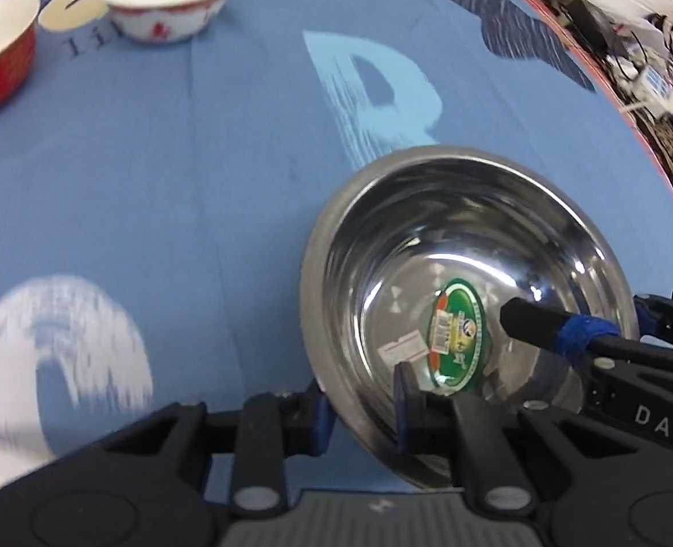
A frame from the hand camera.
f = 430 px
The z-distance from the camera to point (593, 491) is 5.3 cm.
Point (285, 154) lies at roughly 25.2 cm from the camera.
The distance from the camera to point (533, 254) is 19.0 cm.
Measured point to point, point (266, 481) and point (135, 326) are 14.8 cm apart.
Measured from the camera, the closer of point (309, 324) and point (266, 481) is point (266, 481).
Of point (208, 91) and point (135, 326), the more remote from the camera is point (208, 91).
The 3D distance between point (285, 154) and point (208, 91) comes to 7.8 cm.
